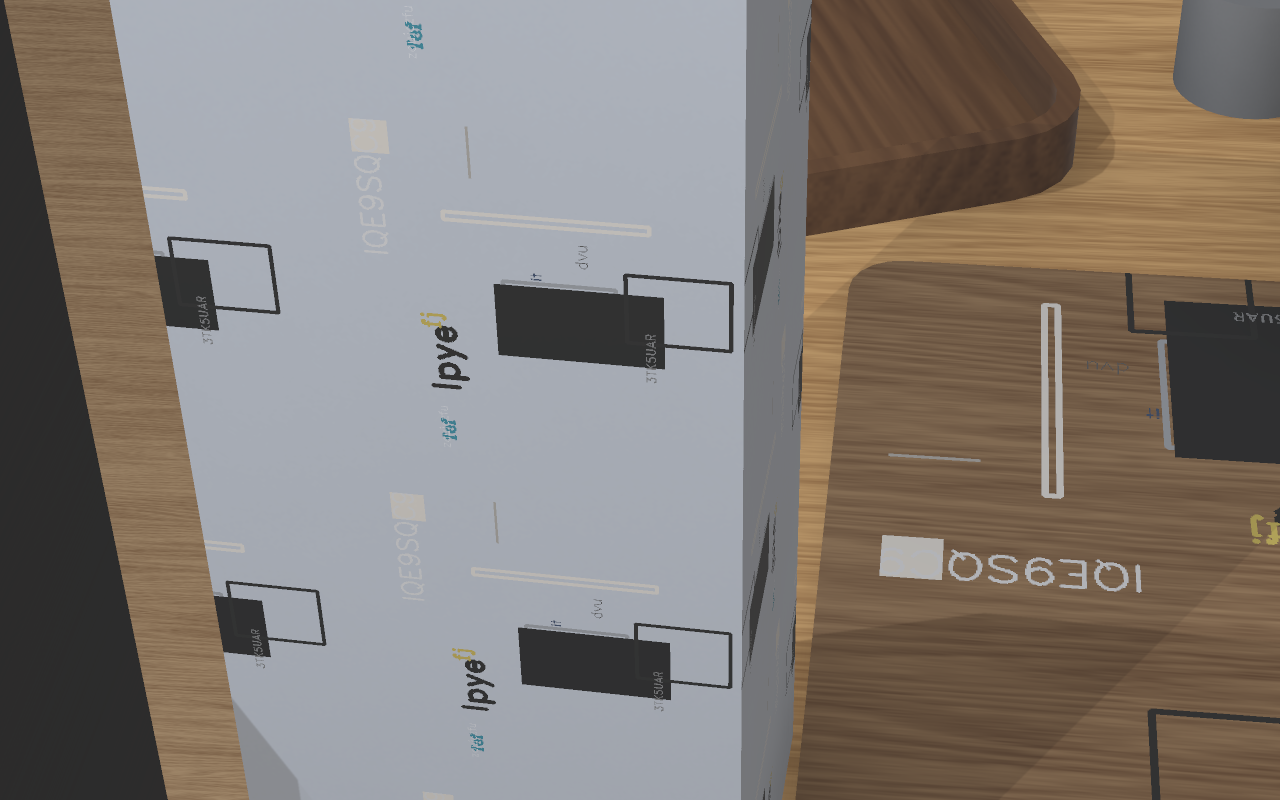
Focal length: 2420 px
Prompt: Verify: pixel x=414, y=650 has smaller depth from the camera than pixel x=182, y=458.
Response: yes

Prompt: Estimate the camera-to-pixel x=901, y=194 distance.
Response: roughly 57.3 centimeters

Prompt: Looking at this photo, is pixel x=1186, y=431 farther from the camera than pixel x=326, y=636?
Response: yes

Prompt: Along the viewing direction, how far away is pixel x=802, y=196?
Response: roughly 36.4 centimeters

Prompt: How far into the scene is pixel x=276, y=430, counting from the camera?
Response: roughly 32.2 centimeters

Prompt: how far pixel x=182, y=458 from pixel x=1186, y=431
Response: roughly 146.3 centimeters

